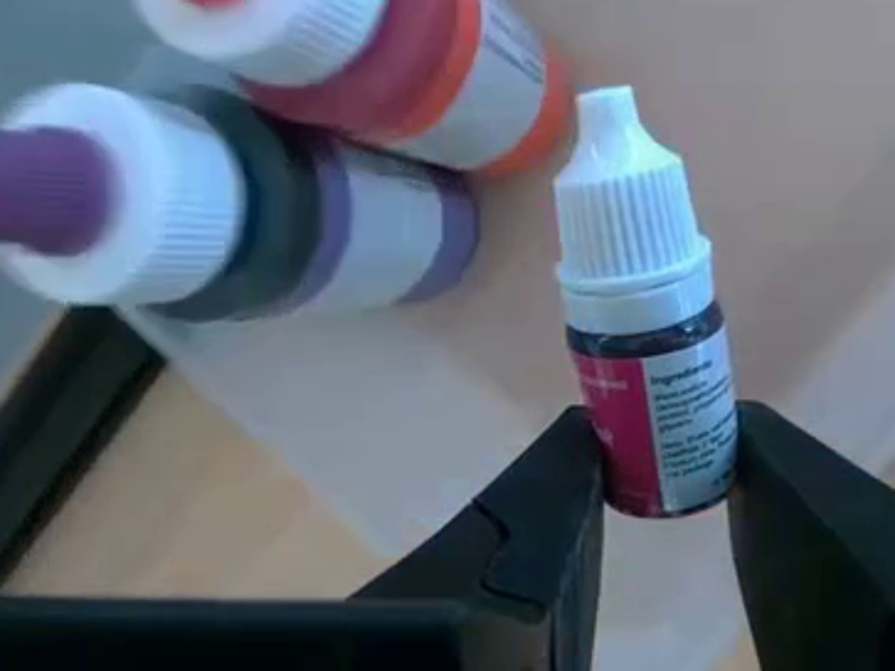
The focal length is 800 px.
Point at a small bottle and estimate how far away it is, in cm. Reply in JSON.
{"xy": [644, 316], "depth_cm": 8.3}
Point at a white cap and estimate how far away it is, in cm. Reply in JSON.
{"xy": [161, 250], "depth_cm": 10.8}
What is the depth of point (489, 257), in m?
0.18
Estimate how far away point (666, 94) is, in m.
0.17
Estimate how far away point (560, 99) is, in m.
0.17
